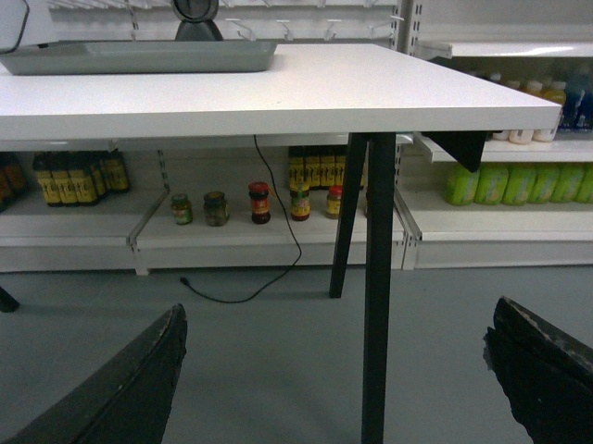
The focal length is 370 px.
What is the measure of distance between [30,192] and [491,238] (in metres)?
1.785

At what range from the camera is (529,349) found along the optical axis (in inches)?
3.22

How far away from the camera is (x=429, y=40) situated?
4.223ft

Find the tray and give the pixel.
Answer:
[138,55]

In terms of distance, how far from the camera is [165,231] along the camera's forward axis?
1254 mm

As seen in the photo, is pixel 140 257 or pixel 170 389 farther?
pixel 140 257

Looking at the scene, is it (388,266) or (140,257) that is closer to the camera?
(388,266)

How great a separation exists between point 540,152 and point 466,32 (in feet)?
1.678

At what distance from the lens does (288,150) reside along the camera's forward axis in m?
1.474

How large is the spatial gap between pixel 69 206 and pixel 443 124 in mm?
1451

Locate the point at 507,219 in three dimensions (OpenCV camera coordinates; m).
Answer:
(0.730, -0.025, 1.318)

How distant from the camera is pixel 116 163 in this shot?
1.437 m

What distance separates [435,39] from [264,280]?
106.0 cm

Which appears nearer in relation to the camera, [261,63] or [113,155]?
[261,63]

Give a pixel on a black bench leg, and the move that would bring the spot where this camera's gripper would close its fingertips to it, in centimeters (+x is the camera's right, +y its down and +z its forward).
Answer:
(378, 278), offset (11.6, 6.5, 51.8)

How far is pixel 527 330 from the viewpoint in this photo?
84mm

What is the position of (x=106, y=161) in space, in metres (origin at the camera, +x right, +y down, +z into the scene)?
(-0.771, -0.255, 1.428)

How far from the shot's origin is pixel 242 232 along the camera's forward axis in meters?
1.240

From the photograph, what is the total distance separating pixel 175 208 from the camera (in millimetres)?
1257

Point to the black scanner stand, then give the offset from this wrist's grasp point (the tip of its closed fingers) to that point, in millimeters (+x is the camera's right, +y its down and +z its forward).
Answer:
[198, 18], offset (-235, -471, 687)
